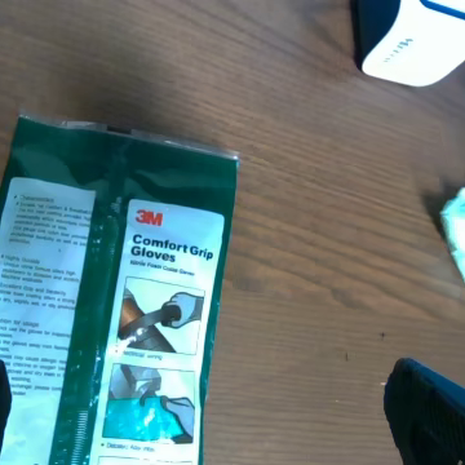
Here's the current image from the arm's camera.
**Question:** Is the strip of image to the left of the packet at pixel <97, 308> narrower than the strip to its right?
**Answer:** yes

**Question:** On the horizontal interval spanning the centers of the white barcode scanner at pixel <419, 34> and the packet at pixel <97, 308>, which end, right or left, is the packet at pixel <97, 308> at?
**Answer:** left

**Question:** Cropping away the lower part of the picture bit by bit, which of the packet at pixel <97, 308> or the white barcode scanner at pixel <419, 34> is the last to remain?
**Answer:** the white barcode scanner

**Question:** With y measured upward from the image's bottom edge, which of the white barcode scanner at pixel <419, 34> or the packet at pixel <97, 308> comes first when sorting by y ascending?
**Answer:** the packet

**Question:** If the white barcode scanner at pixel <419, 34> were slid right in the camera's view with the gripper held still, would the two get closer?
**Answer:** no

